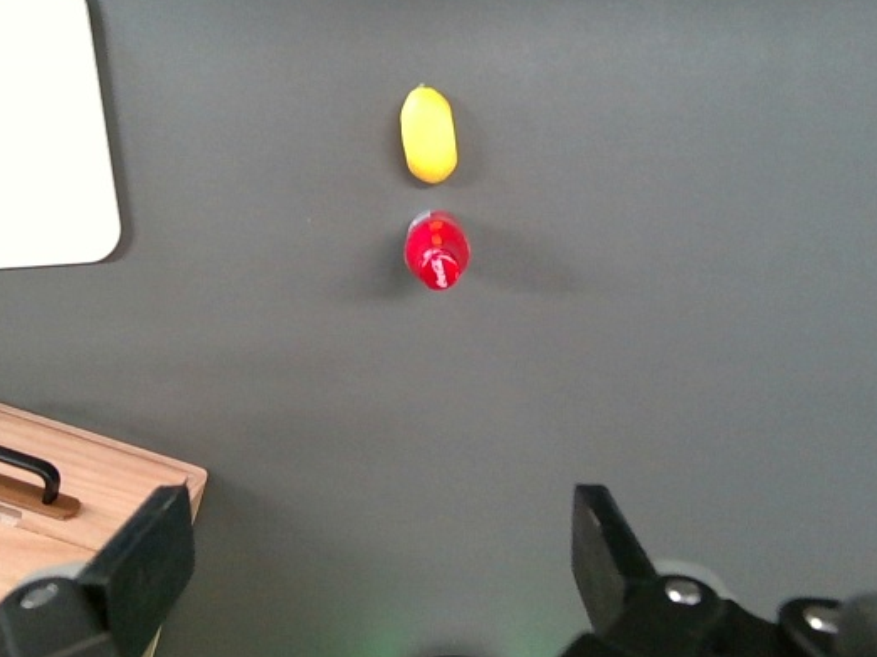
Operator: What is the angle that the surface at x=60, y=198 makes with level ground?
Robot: 1°
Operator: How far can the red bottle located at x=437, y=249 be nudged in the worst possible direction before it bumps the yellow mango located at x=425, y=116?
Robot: 2.9 cm
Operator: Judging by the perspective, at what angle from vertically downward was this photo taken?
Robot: 15°
